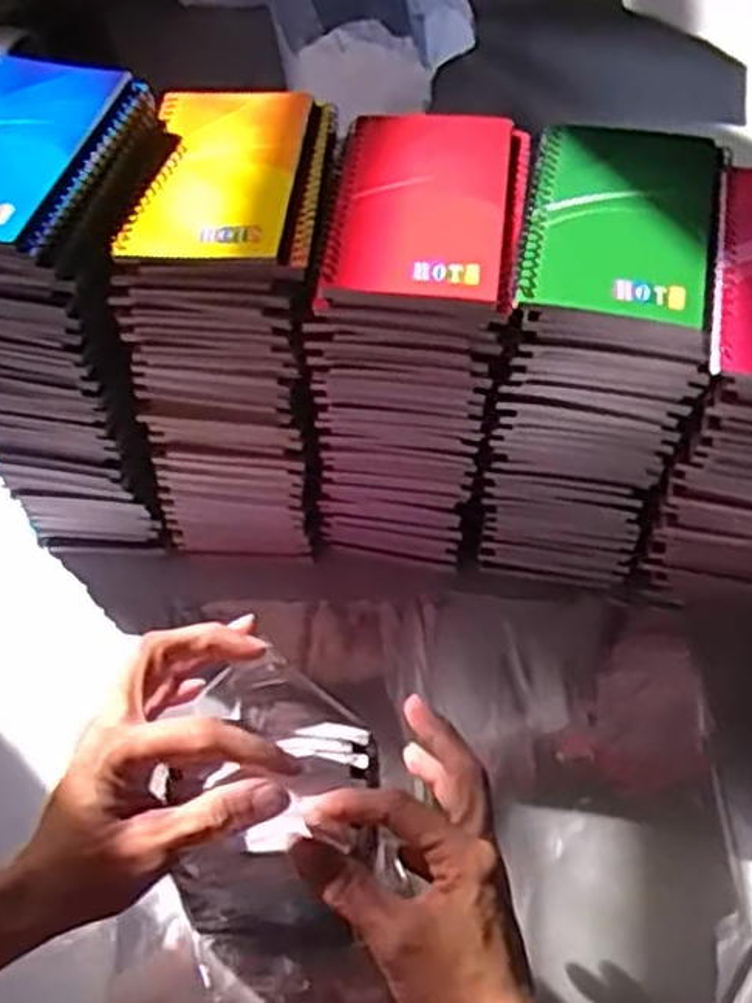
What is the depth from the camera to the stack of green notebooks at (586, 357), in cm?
58.5
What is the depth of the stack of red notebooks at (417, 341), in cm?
60.4
